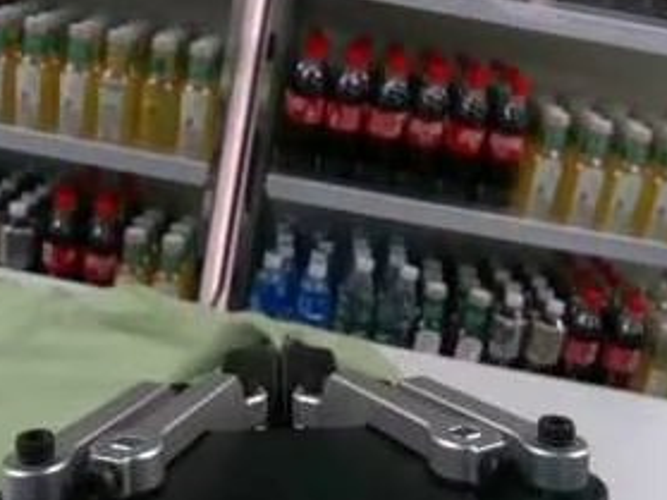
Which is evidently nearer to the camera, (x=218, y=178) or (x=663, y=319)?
(x=218, y=178)

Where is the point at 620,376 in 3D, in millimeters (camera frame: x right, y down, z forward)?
(525, 232, 1480)

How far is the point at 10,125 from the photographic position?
1.367m

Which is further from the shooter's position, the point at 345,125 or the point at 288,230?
the point at 288,230

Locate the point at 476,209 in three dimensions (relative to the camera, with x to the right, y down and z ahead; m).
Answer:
(0.248, -0.071, 1.396)

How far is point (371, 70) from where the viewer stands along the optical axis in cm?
140.6

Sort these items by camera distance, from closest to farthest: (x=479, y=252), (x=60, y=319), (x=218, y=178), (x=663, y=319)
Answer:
1. (x=60, y=319)
2. (x=218, y=178)
3. (x=663, y=319)
4. (x=479, y=252)

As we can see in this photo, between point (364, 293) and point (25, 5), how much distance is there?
822 mm

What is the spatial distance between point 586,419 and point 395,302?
88.9cm

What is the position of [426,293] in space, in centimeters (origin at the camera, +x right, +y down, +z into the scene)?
(16.6, 7.7, 143.9)

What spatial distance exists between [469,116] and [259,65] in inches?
15.02

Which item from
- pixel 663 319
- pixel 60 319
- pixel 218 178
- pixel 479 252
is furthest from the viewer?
pixel 479 252

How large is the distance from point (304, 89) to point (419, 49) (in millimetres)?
368

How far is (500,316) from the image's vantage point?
4.739 feet

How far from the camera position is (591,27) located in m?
1.354

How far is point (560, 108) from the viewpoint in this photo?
142.3cm

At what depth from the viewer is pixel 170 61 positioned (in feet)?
4.512

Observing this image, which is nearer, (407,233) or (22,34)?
(22,34)

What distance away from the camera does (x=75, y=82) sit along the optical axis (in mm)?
1367

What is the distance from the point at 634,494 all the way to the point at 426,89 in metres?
1.005

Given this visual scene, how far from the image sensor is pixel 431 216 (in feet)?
4.560

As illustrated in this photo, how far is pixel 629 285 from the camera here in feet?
5.131

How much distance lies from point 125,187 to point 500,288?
761 mm
